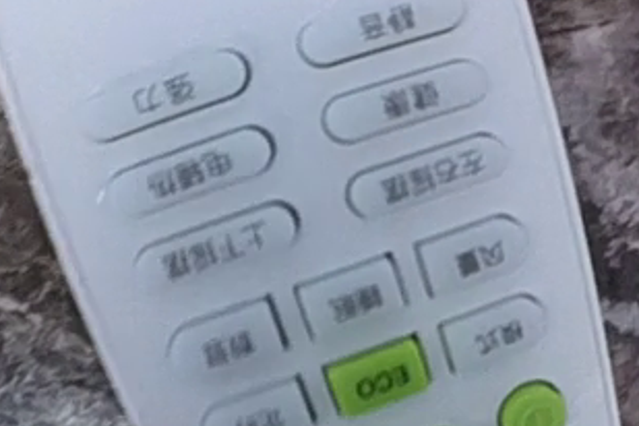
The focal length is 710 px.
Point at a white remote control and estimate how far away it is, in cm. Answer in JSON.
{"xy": [259, 32], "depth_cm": 6.2}
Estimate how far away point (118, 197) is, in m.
0.065
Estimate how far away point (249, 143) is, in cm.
6.4
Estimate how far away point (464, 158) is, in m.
0.066
